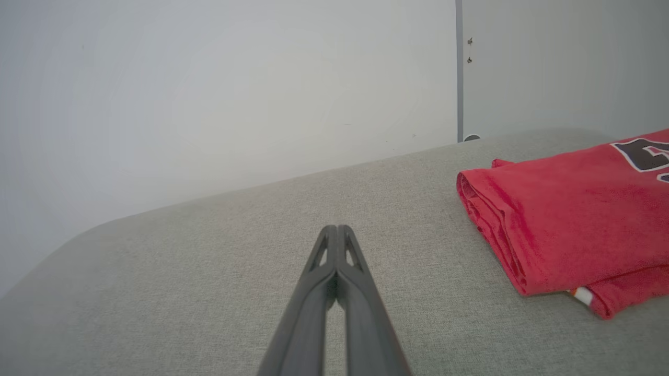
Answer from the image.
Locate the garment and estimate the distance from the camera (m).

569,219, 0.206 meters

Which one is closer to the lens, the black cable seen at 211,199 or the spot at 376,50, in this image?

This photo doesn't show any black cable.

